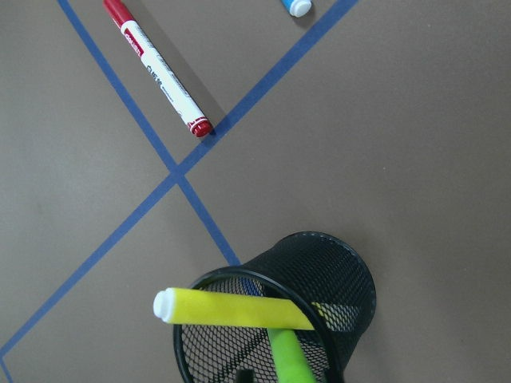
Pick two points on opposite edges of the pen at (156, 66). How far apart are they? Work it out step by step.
Real span ~ 1.5 cm
Edge pixels: (148, 72), (164, 61)
Span in pixels = sqrt((164 - 148)**2 + (72 - 61)**2) = 19 px
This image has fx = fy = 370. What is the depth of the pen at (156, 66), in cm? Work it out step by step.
Depth = focal length * real span / span in pixels = 370 * 1.5 / 19 = 29.2 cm
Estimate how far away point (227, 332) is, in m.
0.223
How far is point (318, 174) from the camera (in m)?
0.247
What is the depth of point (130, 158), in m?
0.327
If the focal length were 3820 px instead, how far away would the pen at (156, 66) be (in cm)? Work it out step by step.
Depth = focal length * real span / span in pixels = 3820 * 1.5 / 19 = 301.6 cm
